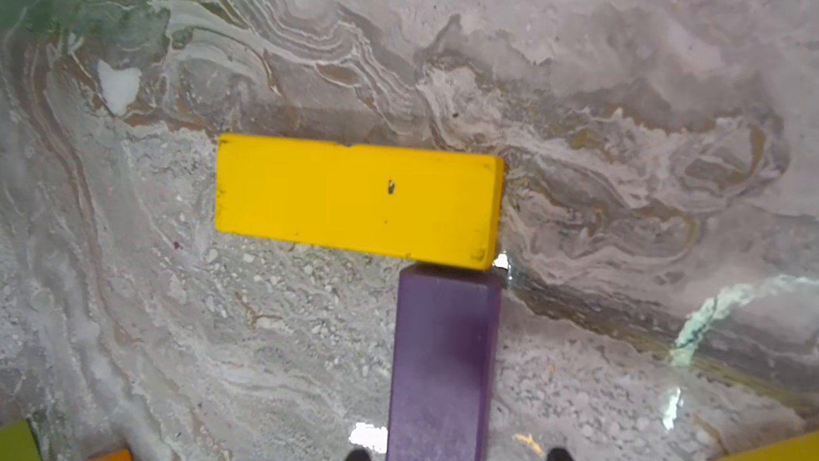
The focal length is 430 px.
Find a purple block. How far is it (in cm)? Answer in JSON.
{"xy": [446, 300], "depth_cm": 12.3}
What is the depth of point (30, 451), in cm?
18.5
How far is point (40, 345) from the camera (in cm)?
18.3
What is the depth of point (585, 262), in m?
0.127
